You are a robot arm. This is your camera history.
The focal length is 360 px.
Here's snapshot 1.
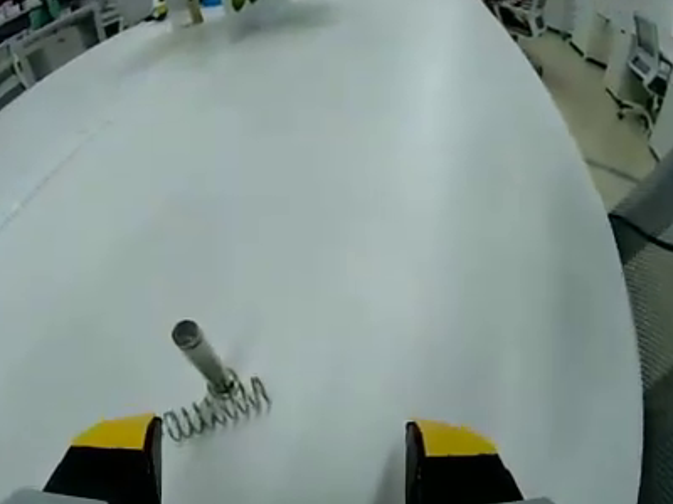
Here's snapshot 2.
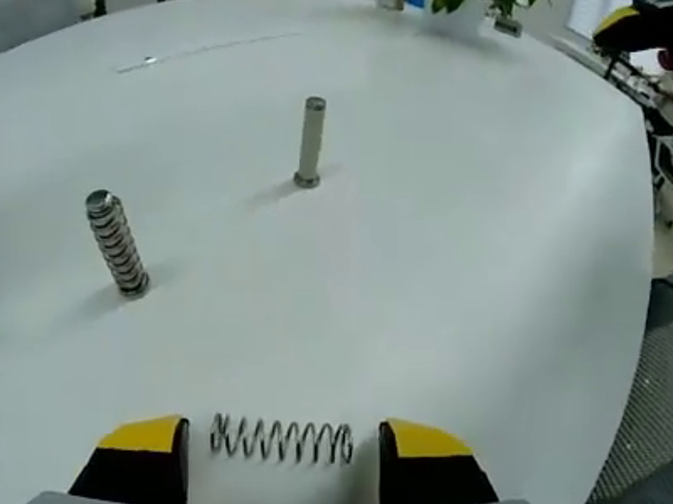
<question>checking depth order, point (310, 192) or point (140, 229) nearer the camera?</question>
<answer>From the camera's viewpoint, the closer of point (310, 192) and point (140, 229) is point (140, 229).</answer>
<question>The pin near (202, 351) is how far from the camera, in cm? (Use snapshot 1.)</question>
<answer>The pin near (202, 351) lies at roughly 12.8 cm from the camera.</answer>
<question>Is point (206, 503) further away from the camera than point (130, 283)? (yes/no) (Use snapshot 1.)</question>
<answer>no</answer>
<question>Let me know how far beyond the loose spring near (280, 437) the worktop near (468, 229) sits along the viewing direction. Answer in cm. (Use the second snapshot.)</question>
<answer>With the loose spring near (280, 437) set to zero depth, the worktop near (468, 229) sits at 10.0 cm.</answer>
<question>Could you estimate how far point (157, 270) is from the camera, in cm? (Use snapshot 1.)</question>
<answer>Point (157, 270) appears at a camera distance of 21.3 cm.</answer>
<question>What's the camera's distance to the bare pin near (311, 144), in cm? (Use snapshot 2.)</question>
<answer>The scene depth at the bare pin near (311, 144) is 20.1 cm.</answer>
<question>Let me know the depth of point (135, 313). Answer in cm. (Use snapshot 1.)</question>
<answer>The scene depth at point (135, 313) is 19.1 cm.</answer>
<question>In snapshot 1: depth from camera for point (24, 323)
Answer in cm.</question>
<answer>From the look of it, point (24, 323) is 18.0 cm from the camera.</answer>
